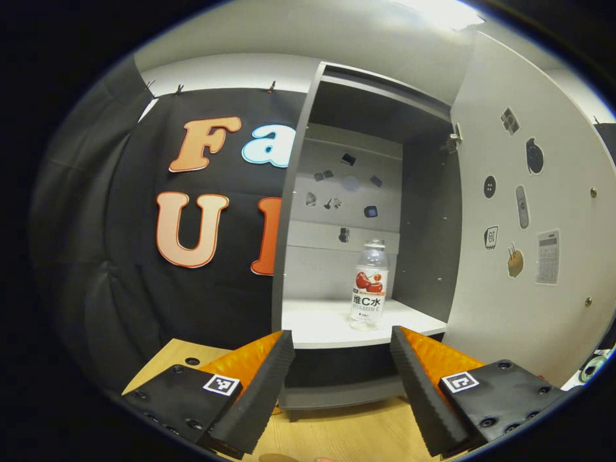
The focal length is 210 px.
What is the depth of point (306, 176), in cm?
61.3
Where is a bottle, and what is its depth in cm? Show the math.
Location: (373, 261)
Endpoints: (354, 283), (386, 286)
Apparent span = sqrt((386 - 354)^2 + (286 - 283)^2) = 32 px
True span ≈ 6.2 cm
Depth = focal length * true span / apparent span = 210 * 6.2 / 32 = 40.7 cm
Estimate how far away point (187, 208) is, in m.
0.658
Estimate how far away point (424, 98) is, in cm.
39.9
